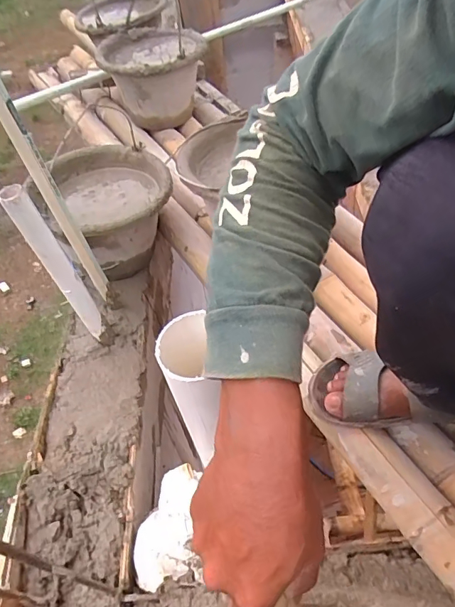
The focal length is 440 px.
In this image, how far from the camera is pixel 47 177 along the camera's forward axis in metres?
0.57

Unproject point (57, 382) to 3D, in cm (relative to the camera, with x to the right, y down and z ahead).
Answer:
(-27.1, 12.6, 70.6)

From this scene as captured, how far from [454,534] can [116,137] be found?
3.581 ft

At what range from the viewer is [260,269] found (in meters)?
0.27

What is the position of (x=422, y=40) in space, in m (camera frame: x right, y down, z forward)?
(0.088, -0.118, 0.199)

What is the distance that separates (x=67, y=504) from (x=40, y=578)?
8.6 centimetres

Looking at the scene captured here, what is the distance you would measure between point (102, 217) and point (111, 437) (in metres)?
0.36

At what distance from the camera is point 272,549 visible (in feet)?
0.80

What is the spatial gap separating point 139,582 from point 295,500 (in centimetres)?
40.1

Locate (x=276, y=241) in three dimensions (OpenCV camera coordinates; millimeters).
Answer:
(30, -38, 274)

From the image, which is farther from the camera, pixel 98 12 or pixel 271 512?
pixel 98 12

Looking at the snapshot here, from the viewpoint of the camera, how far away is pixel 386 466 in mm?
522

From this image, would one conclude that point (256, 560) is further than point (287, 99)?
No

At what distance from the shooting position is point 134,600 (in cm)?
52.5

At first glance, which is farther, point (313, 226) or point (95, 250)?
point (95, 250)

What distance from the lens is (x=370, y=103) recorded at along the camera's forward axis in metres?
0.23

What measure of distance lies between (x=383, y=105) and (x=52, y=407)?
63.1 cm

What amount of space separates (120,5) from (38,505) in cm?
123.4

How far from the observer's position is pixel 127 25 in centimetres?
113.6

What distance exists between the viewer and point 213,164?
73.7 cm

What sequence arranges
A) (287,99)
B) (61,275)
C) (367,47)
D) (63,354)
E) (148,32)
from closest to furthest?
(367,47), (287,99), (61,275), (63,354), (148,32)

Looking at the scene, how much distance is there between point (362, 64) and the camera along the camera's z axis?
9.13 inches

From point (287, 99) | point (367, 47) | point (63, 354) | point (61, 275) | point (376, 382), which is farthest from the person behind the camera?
point (63, 354)
